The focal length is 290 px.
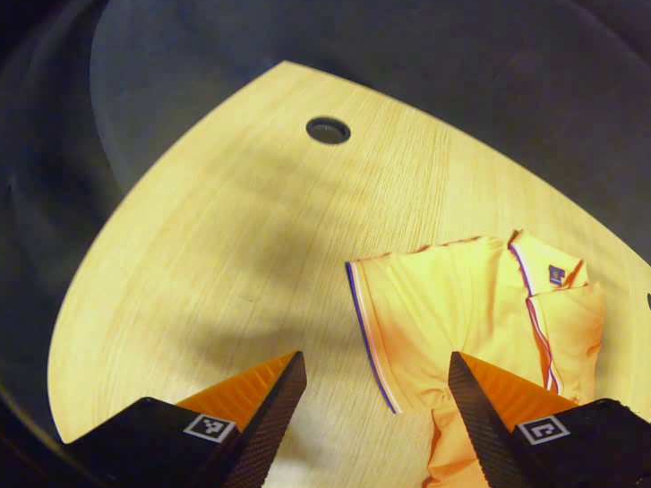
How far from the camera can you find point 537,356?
0.787ft

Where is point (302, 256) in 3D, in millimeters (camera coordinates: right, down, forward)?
(-22, 13, 264)

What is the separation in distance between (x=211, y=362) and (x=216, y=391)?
0.116 meters

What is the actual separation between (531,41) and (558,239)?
1.103 ft

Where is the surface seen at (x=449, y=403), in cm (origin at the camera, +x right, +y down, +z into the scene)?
(11.0, 17.5, 21.5)

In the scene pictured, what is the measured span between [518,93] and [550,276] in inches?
11.09

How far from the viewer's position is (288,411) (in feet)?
0.383

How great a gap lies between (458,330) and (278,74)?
467mm

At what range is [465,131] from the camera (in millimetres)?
366

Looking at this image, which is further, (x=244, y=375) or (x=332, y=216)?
(x=332, y=216)

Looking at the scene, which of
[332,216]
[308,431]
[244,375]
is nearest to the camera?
[244,375]

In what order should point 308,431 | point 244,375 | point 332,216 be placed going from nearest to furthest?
point 244,375 < point 308,431 < point 332,216

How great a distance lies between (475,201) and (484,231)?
0.051m

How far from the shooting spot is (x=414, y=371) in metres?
0.227

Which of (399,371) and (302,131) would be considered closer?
(399,371)

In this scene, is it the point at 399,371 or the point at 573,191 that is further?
the point at 573,191

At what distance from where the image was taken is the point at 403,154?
35.1 centimetres

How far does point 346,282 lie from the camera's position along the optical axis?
0.260 metres

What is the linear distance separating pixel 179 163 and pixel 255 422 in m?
0.300

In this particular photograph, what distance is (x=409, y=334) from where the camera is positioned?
24.2 centimetres

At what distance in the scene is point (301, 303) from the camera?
243 millimetres

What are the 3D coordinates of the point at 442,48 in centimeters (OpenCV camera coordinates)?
(12.3, -26.1, 24.0)

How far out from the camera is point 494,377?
103 mm
